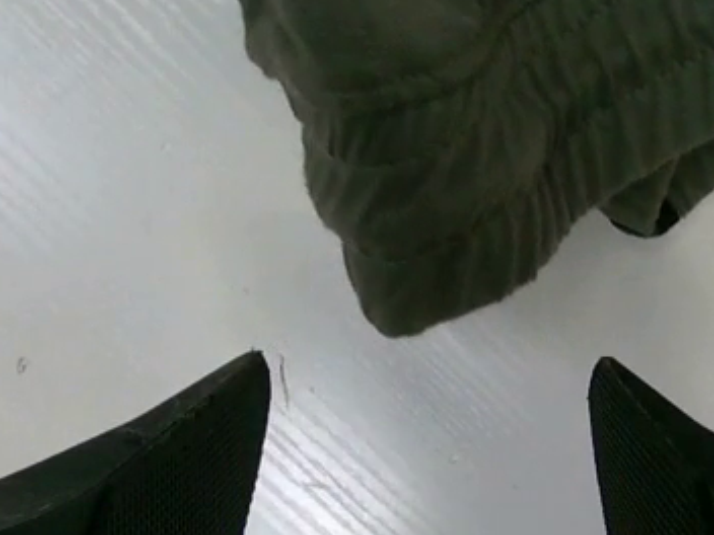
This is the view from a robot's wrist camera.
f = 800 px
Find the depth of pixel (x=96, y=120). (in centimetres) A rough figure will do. 21 cm
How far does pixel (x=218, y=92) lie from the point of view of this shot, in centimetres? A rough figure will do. 21 cm
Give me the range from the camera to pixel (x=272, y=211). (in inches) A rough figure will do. 9 in
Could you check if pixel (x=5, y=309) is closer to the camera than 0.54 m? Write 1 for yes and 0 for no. 1
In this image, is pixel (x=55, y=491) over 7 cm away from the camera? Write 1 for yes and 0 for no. 1
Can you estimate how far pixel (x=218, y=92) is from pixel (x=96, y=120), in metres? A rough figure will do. 0.03 m
